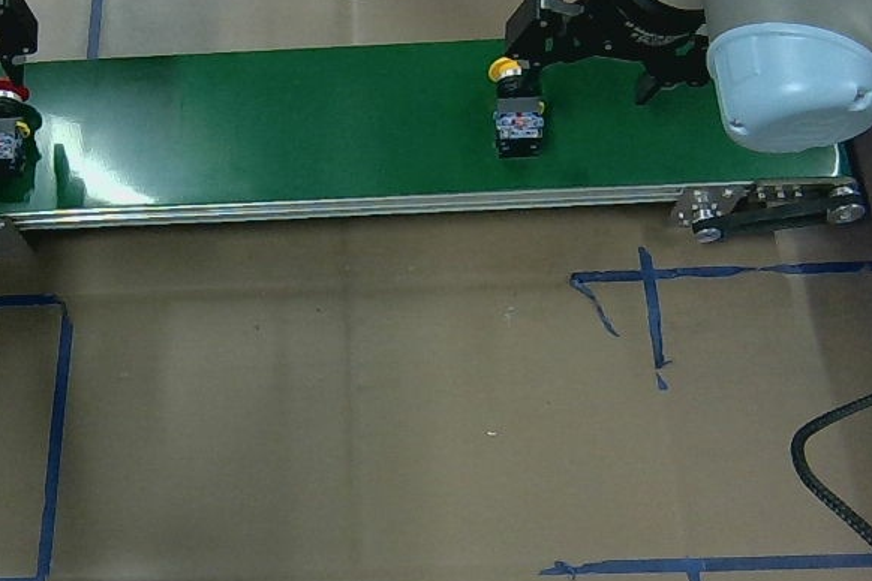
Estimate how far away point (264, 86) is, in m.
0.894
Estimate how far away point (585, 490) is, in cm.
80.3
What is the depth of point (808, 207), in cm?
83.5
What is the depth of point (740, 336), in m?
0.851
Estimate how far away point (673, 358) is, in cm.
84.2
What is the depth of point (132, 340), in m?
0.873
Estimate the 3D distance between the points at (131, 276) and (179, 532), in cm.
22.9
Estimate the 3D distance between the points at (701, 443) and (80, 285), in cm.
52.8
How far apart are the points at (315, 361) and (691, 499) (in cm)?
31.1
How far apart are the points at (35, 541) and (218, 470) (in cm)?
14.9
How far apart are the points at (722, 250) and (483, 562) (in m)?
0.332
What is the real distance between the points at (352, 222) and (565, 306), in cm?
19.4
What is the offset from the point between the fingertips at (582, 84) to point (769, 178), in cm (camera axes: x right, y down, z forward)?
15.3, 7.1, 1.9
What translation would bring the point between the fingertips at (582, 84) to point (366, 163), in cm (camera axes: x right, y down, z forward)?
-16.6, 5.5, 4.6
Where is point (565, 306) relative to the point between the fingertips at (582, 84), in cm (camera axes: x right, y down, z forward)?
0.0, 17.2, 5.7
